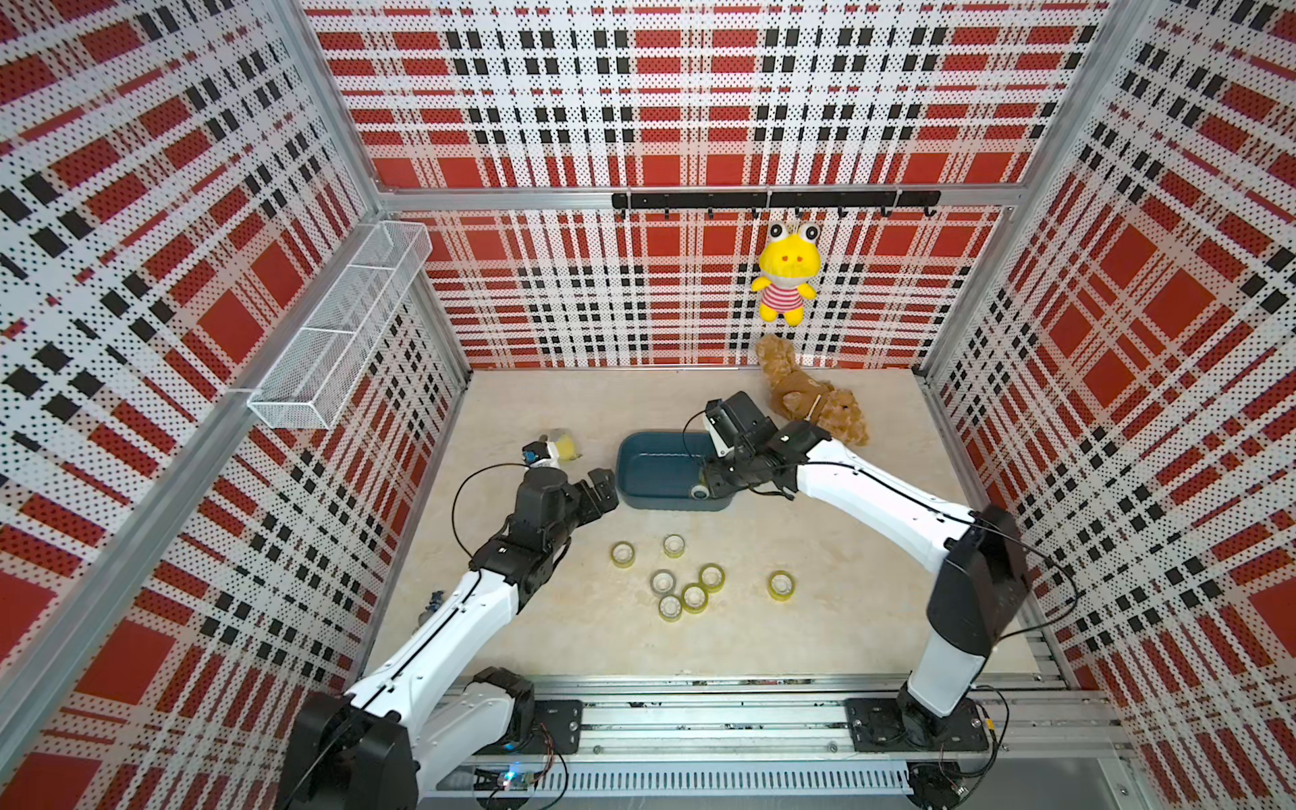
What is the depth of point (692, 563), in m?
0.923
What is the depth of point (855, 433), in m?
1.018
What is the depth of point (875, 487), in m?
0.529
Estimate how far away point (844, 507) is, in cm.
56.2
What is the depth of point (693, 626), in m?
0.853
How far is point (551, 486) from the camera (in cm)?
62.7
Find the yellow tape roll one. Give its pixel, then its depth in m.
(622, 554), 0.924 m
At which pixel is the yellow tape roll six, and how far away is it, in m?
(695, 599), 0.877 m
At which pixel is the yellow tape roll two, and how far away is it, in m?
(673, 545), 0.939 m
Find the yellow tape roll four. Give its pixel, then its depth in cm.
(711, 576), 90.4 cm
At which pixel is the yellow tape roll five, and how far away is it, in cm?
(670, 607), 86.9 cm
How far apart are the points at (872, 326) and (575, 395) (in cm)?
73.7
